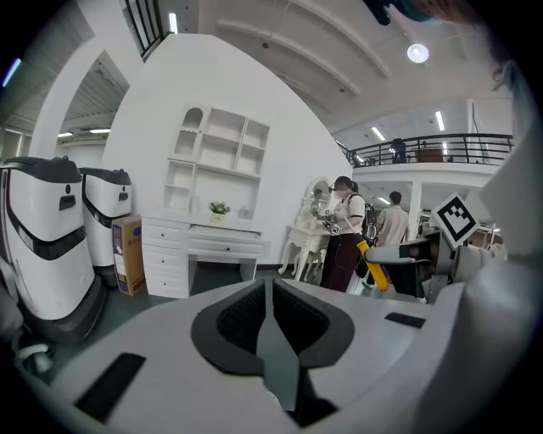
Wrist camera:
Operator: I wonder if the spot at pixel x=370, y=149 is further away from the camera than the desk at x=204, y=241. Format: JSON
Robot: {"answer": true}
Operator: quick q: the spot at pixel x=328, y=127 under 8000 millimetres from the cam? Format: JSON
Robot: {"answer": true}
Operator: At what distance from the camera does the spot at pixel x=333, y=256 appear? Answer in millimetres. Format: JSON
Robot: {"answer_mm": 1380}
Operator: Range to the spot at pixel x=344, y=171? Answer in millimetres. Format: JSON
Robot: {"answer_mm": 2213}
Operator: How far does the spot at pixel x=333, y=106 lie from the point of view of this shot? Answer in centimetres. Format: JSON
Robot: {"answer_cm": 325.9}
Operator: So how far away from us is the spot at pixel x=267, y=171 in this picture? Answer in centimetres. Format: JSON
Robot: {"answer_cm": 161.7}
